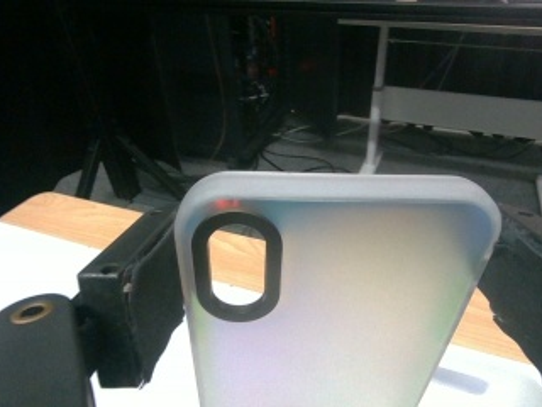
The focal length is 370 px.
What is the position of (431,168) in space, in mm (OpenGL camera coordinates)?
(756, 164, -1688)

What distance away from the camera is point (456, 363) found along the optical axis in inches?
12.19

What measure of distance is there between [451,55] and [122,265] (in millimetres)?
1731

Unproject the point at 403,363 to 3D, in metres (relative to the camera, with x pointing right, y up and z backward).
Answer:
(0.034, -0.041, -0.092)

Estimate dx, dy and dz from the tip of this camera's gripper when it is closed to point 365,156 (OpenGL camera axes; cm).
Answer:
(44.9, 23.7, -168.0)

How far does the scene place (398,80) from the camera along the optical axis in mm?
1622

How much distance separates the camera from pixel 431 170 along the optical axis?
1.67 meters

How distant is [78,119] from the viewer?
56.94 inches

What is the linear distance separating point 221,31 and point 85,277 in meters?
1.39

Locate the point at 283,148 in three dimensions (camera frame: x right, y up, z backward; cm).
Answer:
(6.9, 28.5, -190.7)

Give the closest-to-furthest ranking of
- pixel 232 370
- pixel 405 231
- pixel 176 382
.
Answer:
1. pixel 405 231
2. pixel 232 370
3. pixel 176 382

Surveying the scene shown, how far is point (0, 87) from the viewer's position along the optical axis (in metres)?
1.19

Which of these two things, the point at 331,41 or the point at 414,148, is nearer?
the point at 331,41

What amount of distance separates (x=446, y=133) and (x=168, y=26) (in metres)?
1.48

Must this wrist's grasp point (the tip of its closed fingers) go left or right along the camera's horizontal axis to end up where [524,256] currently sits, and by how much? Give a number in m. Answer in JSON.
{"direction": "right", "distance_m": 0.037}

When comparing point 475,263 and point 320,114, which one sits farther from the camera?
point 320,114

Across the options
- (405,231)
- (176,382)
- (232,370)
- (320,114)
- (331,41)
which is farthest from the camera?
(320,114)

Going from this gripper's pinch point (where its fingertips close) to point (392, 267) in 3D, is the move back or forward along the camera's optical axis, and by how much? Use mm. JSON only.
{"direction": "back", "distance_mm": 36}

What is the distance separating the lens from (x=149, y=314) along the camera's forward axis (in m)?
0.07

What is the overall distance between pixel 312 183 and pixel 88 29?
4.824 ft

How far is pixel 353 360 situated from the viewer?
9.2 cm

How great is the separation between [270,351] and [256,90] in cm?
180.4

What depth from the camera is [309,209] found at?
69mm

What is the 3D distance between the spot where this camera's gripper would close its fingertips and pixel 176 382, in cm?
27.3

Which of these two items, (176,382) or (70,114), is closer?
(176,382)

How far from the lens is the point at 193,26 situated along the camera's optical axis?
50.35 inches

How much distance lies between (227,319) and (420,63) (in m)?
1.71
